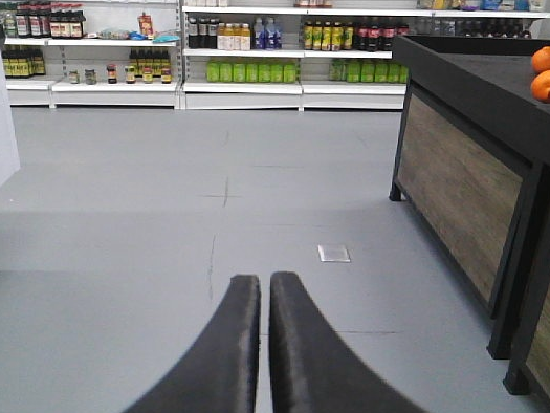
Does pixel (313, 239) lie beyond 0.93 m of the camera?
yes
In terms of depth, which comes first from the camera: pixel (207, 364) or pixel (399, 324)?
pixel (207, 364)
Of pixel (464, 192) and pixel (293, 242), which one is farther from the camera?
pixel (293, 242)
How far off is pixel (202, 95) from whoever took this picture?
~3.84 m
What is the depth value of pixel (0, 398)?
~1.34 m
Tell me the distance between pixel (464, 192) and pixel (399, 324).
~0.47 m
